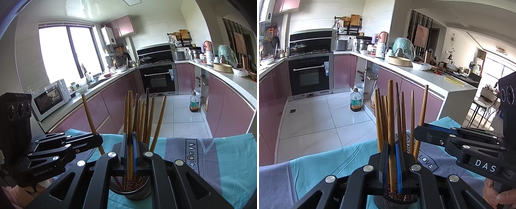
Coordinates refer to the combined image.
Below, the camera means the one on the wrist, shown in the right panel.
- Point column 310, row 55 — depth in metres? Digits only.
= 1.55
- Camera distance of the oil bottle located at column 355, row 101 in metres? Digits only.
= 1.64
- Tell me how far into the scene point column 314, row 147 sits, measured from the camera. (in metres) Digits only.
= 1.02
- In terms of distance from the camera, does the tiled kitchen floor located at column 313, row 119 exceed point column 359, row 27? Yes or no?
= no
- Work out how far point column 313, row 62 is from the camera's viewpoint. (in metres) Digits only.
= 1.62
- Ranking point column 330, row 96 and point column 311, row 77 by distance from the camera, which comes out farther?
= point column 330, row 96
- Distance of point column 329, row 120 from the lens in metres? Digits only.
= 1.42
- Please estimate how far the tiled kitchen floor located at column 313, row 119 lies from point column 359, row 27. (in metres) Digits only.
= 1.97
